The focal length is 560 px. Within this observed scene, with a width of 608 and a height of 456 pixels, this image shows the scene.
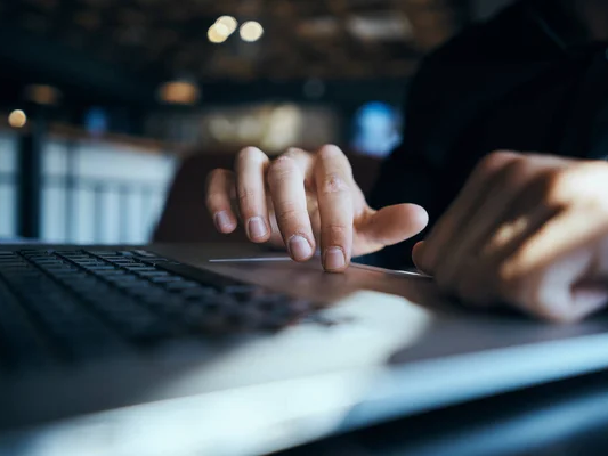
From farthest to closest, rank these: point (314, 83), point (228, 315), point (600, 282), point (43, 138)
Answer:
point (314, 83)
point (43, 138)
point (600, 282)
point (228, 315)

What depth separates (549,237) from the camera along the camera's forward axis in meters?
0.32

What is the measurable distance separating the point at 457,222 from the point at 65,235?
13.3 ft

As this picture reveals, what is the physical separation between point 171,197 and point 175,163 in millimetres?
3432

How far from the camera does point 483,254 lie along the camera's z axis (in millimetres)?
348

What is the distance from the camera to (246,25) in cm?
293

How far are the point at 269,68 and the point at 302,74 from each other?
53cm

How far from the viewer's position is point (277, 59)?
7.71m

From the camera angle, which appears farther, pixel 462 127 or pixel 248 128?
pixel 248 128

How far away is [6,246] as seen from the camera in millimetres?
632

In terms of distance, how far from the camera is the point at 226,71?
8577mm

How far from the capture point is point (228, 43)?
454 cm

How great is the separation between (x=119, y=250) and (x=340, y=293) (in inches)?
14.0

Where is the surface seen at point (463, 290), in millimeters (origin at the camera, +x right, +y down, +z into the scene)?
(98, 38, 341)

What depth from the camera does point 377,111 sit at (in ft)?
29.8

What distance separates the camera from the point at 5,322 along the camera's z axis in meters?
0.22

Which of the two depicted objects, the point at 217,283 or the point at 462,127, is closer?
the point at 217,283

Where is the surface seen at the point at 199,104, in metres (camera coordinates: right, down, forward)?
(-1.76, -2.07, 9.42)

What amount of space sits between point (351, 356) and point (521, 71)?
93cm

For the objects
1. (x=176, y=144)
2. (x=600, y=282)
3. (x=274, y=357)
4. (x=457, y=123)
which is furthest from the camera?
(x=176, y=144)

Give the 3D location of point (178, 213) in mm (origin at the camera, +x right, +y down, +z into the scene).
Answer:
(-291, -33, 1307)

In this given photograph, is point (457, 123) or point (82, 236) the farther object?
point (82, 236)

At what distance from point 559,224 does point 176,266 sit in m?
0.28
